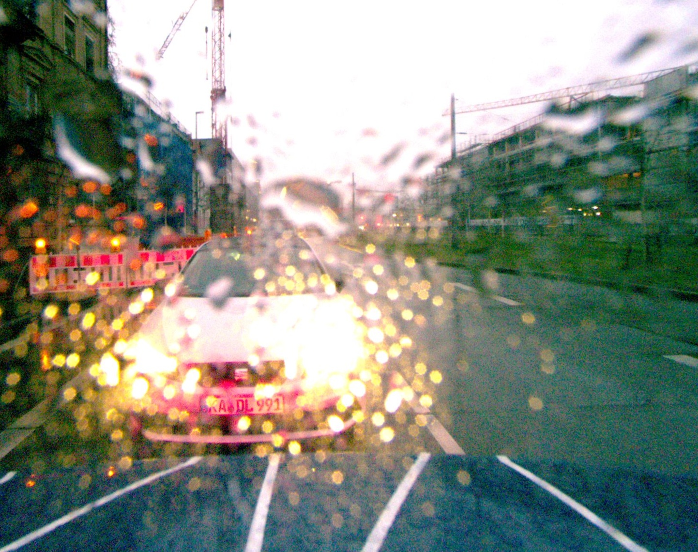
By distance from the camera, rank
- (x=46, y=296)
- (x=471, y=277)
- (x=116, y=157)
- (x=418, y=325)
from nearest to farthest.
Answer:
(x=418, y=325) < (x=46, y=296) < (x=471, y=277) < (x=116, y=157)

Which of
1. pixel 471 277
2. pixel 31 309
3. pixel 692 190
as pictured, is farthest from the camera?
pixel 692 190

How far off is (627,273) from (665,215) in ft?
181

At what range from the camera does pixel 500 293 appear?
10516mm

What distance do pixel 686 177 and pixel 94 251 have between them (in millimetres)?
63855

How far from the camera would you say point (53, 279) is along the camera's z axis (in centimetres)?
939

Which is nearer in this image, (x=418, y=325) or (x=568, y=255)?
(x=418, y=325)

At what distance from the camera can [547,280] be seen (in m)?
12.1

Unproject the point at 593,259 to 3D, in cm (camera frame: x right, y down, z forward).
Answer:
(1052, -91, 2166)

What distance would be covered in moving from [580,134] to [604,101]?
21.8 feet

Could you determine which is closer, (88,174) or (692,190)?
(88,174)

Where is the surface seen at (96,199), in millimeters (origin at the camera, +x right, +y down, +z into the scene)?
(-13160, -3952, 20738)

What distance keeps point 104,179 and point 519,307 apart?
68.9ft

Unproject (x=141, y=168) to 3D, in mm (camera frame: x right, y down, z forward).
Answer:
(-11539, -5933, 22291)

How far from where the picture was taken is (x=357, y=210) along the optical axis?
205ft

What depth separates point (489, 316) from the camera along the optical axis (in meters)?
8.17

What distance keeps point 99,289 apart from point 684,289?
1324 cm

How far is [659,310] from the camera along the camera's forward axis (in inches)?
342

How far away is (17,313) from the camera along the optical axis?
8.90 m

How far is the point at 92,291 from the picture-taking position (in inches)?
390

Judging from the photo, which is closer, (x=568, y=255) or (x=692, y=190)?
(x=568, y=255)

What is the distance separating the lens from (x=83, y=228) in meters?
19.1

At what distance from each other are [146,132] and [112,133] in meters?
2.08
